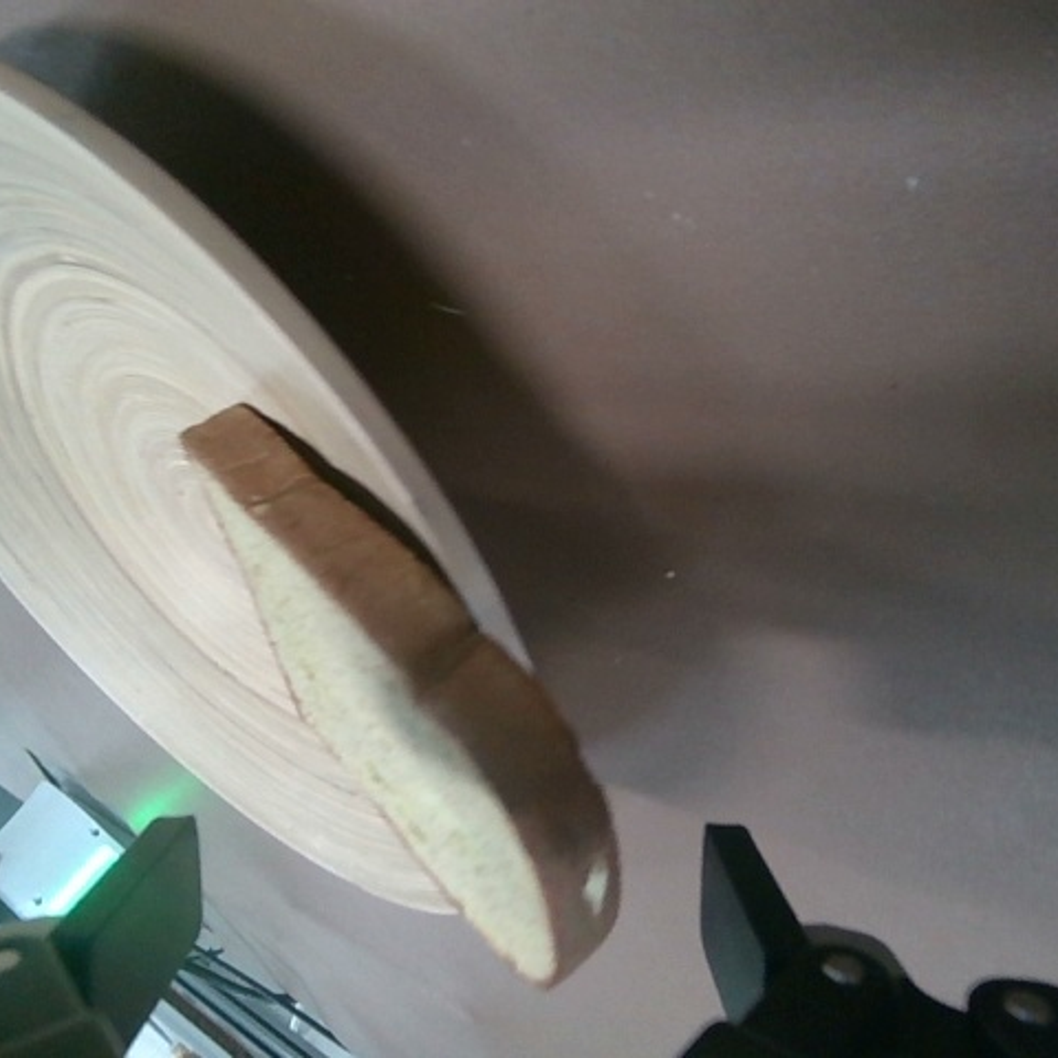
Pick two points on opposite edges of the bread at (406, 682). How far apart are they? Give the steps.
True span ≈ 14.7 cm
Opposite edges: (197, 426), (608, 930)
Apparent span = √((608 - 197)² + (930 - 426)²) = 650 px
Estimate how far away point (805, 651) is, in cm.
18.5
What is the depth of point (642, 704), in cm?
23.0
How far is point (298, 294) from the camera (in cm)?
21.2
